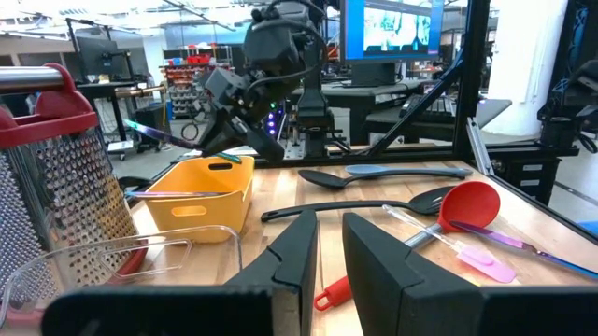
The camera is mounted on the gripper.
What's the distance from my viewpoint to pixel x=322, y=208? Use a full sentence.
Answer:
The z-distance from the camera to pixel x=322, y=208 is 44.7 cm.
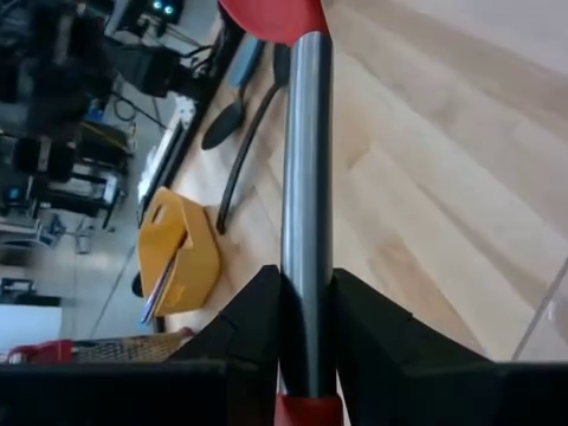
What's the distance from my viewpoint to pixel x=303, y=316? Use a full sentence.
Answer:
The z-distance from the camera to pixel x=303, y=316 is 8.9 cm.
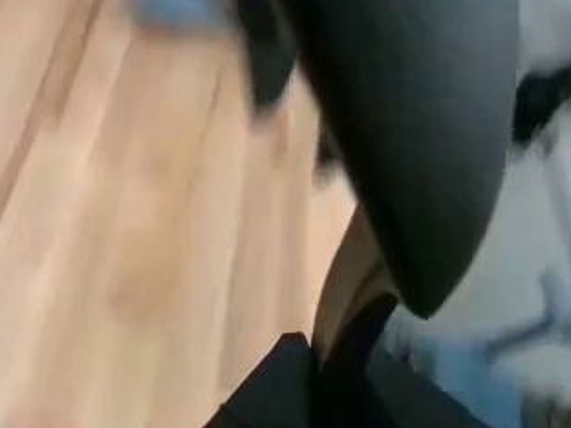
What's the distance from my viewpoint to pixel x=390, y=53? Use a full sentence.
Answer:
The z-distance from the camera to pixel x=390, y=53 is 5.5 cm.
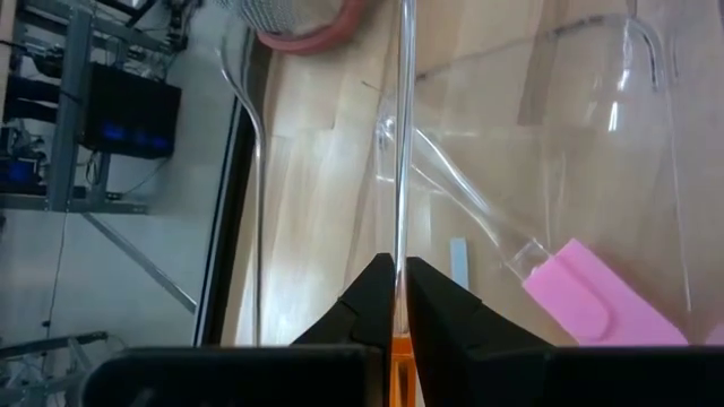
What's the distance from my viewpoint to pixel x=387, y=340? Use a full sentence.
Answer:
The z-distance from the camera to pixel x=387, y=340 is 6.3 cm.
